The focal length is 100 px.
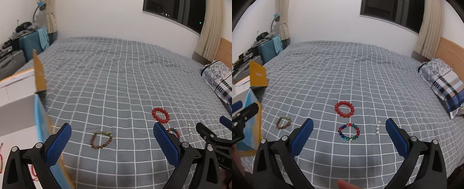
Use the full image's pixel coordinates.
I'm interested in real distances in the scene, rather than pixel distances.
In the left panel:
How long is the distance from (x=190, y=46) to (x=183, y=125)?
3.790 ft

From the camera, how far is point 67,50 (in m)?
0.775

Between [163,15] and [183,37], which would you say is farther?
[183,37]

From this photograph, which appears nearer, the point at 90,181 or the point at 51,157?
the point at 51,157

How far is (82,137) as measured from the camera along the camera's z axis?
0.257m

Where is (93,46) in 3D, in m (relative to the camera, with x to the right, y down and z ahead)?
(-0.200, -0.427, 0.829)

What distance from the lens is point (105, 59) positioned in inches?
27.56

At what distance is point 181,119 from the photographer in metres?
0.353

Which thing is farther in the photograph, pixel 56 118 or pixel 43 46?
pixel 43 46

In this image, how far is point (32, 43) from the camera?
623 millimetres

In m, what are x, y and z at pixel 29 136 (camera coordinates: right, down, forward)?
(-0.271, 0.130, 0.212)

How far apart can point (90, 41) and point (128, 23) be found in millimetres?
441

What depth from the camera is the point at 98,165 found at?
0.680 ft

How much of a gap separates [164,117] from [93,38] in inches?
38.89

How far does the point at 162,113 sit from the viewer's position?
0.377m

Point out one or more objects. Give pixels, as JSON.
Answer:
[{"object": "box", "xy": [13, 113]}]

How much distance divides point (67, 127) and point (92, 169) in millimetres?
178

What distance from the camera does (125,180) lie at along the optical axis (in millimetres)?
185
